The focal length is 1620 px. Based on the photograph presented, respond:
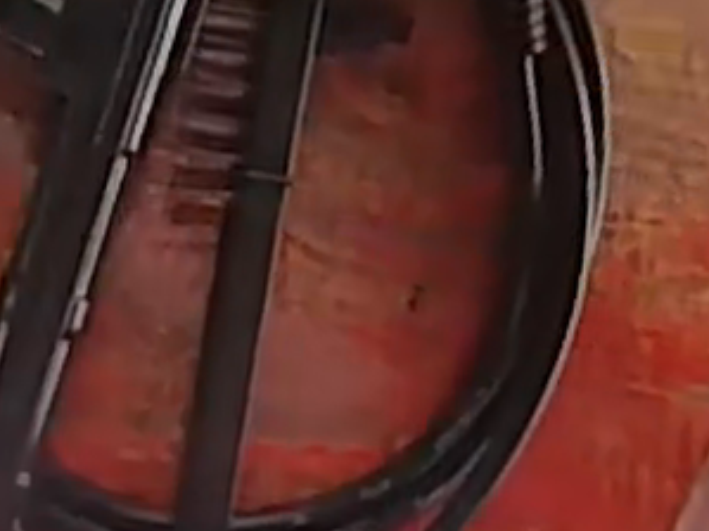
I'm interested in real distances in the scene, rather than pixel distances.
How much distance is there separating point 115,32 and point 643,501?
0.699 ft

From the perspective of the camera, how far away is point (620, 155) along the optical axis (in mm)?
480

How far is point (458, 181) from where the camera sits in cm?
47.2

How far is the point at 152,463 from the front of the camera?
18.62 inches

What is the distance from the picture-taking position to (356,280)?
474mm

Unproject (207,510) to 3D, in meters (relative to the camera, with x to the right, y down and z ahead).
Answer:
(-0.041, 0.069, 0.456)

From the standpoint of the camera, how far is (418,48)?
46.3cm

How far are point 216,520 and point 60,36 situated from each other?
141mm

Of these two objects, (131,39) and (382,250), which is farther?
(382,250)

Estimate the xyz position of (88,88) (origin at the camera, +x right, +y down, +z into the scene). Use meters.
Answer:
(-0.070, -0.046, 0.422)

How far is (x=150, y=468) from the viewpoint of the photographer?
1.553 ft

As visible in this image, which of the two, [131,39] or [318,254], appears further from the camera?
[318,254]

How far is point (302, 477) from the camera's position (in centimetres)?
47.8

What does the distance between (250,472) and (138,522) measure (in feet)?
0.116

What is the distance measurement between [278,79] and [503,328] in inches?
3.89

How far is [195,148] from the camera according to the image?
1.505ft

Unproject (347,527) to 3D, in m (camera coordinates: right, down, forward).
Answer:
(-0.002, 0.076, 0.477)

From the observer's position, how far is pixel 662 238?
0.485 metres

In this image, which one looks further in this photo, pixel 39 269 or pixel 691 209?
pixel 691 209

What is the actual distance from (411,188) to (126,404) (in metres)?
0.104

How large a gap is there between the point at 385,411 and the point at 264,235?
0.070m
